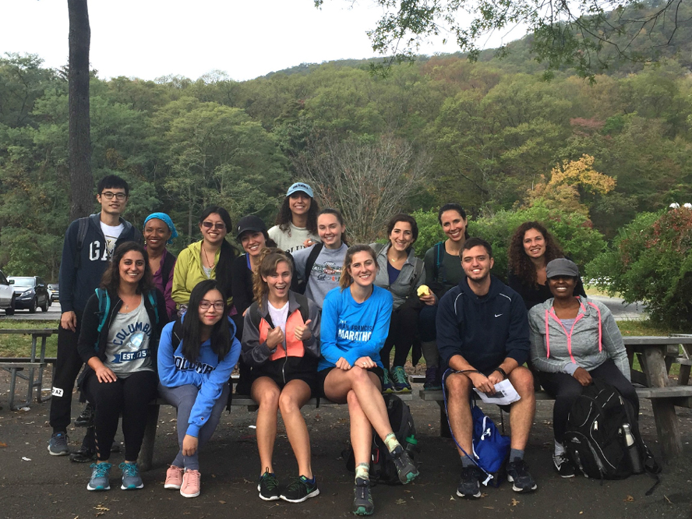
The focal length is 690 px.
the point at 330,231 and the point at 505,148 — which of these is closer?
the point at 330,231

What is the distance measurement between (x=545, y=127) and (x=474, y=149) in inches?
218

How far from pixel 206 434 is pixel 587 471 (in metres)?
2.41

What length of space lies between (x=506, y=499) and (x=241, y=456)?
196 cm

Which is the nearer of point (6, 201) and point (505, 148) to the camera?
point (6, 201)

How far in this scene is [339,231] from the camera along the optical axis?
510cm

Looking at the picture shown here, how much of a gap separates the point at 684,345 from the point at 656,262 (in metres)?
5.67

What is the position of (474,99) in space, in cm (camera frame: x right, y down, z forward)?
(1063, -1328, 5709)

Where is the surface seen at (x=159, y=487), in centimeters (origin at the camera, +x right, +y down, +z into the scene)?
(-114, 140, 423)

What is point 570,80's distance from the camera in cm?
5850

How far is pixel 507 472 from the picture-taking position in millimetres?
4314

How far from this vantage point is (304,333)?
4.44m

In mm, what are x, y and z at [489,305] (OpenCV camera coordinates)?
(962, 305, 4603)

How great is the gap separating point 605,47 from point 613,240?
7884 millimetres

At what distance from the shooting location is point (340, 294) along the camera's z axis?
464 cm

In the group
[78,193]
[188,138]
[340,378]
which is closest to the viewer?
[340,378]

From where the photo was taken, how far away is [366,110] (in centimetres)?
5443

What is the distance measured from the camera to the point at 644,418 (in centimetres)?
646

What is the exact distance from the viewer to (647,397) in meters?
4.69

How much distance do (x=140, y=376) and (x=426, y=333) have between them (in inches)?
80.1

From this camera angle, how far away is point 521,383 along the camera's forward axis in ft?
14.4

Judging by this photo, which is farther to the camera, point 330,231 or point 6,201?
point 6,201

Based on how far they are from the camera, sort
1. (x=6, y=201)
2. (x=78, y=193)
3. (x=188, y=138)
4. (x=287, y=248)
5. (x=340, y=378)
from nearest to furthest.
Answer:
(x=340, y=378) → (x=287, y=248) → (x=78, y=193) → (x=6, y=201) → (x=188, y=138)
